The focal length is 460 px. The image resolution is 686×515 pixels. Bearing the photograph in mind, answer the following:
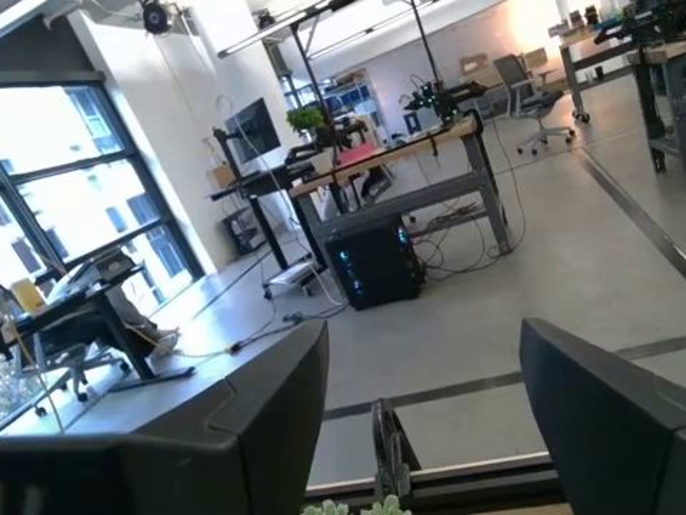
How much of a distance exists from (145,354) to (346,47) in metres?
3.405

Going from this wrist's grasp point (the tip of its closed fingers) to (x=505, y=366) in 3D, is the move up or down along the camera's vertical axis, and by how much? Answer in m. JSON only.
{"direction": "down", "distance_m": 0.399}

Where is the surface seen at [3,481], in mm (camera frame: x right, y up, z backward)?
(-26, -17, -38)

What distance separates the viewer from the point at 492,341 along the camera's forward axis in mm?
1920

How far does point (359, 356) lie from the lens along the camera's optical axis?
2287 mm

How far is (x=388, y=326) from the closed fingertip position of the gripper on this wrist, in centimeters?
238.9

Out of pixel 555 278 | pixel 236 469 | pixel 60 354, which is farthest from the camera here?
pixel 60 354

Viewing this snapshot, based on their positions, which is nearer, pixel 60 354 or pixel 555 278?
pixel 555 278

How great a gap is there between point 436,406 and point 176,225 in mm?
3856

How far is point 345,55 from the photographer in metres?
4.683

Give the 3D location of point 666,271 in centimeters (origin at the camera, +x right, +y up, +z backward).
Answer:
(136.1, -5.7, -182.2)

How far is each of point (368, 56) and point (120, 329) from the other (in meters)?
3.384

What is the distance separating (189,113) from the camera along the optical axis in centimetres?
493.0

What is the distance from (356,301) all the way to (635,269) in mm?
1543

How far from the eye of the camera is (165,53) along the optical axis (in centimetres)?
481.3

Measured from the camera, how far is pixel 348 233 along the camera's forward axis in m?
2.772

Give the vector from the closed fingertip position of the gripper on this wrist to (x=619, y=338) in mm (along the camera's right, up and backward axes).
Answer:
(974, -271, -1466)

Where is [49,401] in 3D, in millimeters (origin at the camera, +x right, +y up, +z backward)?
(-1953, -960, -3242)

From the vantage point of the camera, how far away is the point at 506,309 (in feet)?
6.887

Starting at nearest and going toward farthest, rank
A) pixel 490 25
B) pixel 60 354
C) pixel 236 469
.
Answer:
pixel 236 469 < pixel 60 354 < pixel 490 25

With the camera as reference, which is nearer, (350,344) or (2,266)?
(350,344)

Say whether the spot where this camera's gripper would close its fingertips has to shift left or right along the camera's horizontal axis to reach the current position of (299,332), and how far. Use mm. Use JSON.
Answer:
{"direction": "left", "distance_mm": 29}

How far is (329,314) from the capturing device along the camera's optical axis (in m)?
2.921

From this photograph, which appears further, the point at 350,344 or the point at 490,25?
the point at 490,25

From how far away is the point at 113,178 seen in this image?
4433 millimetres

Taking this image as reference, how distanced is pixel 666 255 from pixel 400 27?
3.530 metres

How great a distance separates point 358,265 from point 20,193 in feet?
8.838
